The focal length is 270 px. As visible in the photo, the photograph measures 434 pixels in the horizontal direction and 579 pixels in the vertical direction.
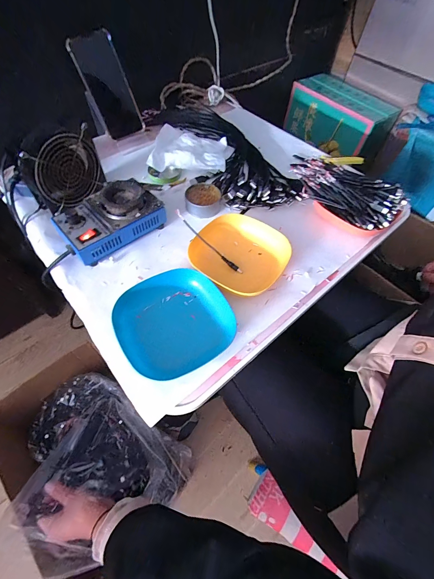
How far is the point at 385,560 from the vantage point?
155 millimetres

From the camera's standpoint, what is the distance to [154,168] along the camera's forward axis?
20.79 inches

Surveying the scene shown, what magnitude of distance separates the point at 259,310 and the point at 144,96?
599 mm

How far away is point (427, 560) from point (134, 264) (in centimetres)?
40.8

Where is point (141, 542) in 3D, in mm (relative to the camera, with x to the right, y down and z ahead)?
(-84, 282, 300)

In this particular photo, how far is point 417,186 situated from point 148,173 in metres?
0.700

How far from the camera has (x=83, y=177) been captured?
466 mm

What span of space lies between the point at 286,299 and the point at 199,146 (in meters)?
0.401

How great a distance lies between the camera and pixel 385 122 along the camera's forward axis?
0.824 m

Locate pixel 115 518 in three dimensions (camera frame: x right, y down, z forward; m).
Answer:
(-0.135, 0.303, 0.355)

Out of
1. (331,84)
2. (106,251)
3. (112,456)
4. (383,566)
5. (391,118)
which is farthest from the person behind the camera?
(331,84)

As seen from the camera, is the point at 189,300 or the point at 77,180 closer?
the point at 189,300

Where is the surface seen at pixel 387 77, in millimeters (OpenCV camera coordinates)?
(524, -652, 827)

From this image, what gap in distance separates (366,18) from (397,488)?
1.151 metres

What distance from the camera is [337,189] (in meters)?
0.459

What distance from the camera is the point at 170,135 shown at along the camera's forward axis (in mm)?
558

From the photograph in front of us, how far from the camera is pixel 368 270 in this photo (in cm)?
63.6

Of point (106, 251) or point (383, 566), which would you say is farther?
point (106, 251)

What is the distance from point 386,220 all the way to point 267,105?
64.8 cm

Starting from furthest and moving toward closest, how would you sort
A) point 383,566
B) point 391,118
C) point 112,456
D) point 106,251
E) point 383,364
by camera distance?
1. point 391,118
2. point 112,456
3. point 106,251
4. point 383,364
5. point 383,566

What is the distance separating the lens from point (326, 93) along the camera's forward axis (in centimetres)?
89.0

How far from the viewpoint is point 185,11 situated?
22.35 inches
